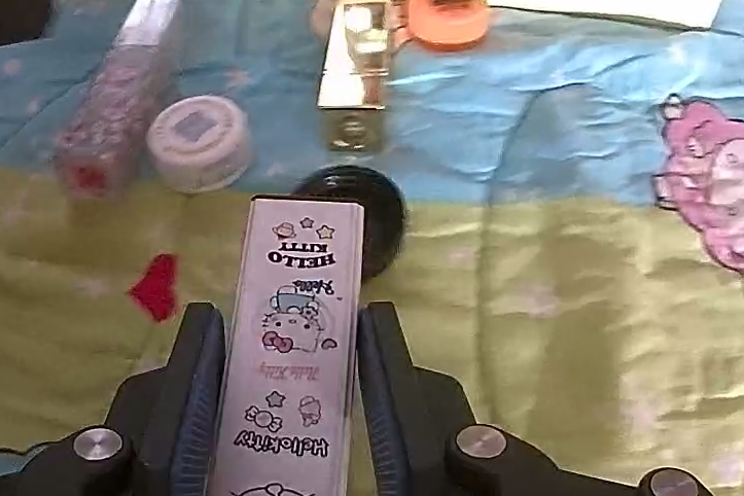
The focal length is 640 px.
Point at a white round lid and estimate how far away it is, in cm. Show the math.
Pixel: (200, 140)
Opposite edges: (149, 153), (250, 135)
Span in the image = √((250 - 149)² + (153 - 135)²) = 103 px
Physical span ≈ 3.0 cm
Distance from the camera = focal length × physical span / span in the image = 640 × 3.0 / 103 = 18.6 cm
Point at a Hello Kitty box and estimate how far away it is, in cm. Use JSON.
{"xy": [289, 385], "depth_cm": 11.0}
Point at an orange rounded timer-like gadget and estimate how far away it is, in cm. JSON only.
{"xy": [447, 11], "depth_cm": 21.3}
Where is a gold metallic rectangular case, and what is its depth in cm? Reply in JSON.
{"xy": [356, 81], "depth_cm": 18.5}
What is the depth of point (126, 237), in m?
0.17
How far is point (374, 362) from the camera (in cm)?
9.7
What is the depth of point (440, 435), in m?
0.08
